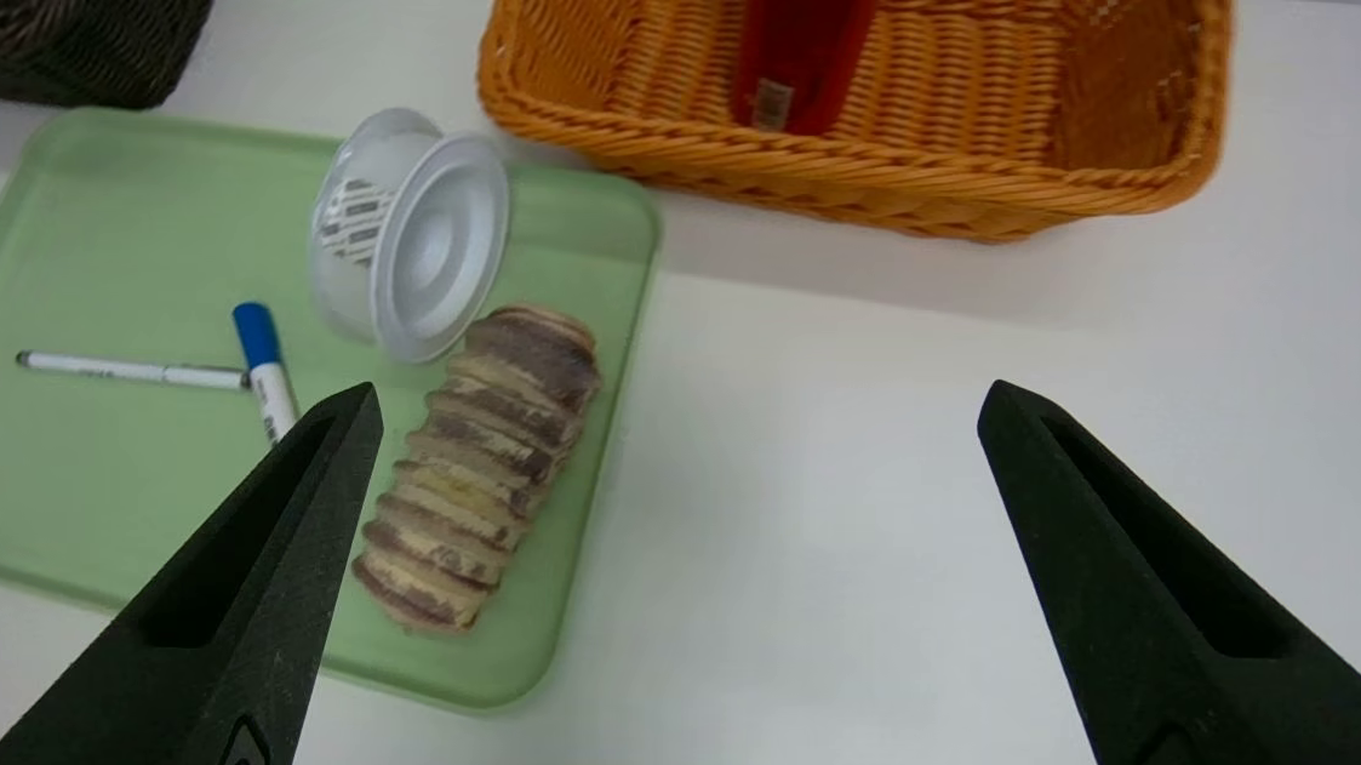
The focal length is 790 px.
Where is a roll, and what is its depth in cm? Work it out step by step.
Location: (482, 467)
Endpoints: (392, 619), (561, 315)
Apparent span = sqrt((561 - 392)**2 + (619 - 315)**2) = 348 px
Real span ~ 15.1 cm
Depth = focal length * real span / apparent span = 790 * 15.1 / 348 = 34.3 cm
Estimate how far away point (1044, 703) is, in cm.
31.8
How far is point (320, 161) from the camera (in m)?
0.440
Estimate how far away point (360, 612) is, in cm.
36.1
